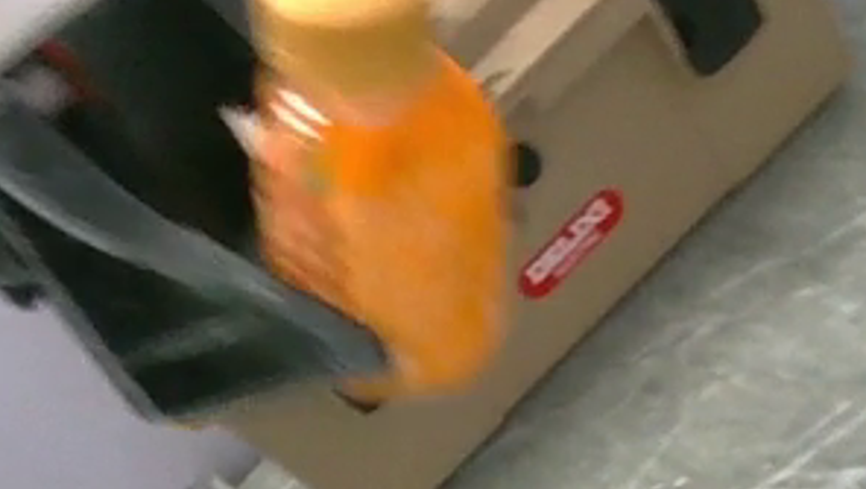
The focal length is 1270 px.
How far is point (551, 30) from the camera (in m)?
0.637
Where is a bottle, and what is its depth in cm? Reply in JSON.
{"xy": [373, 136], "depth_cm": 29.6}
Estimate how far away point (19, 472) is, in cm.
85.0
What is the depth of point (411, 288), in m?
0.323
